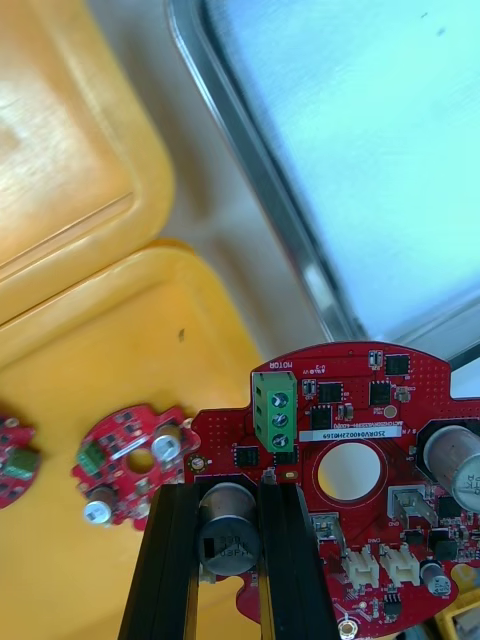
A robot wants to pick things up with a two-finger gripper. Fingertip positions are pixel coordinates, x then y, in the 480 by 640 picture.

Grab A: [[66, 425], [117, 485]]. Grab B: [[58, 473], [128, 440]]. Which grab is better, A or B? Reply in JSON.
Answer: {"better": "B", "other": "slips"}

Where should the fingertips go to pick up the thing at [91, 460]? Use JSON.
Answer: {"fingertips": [[69, 469], [116, 444]]}

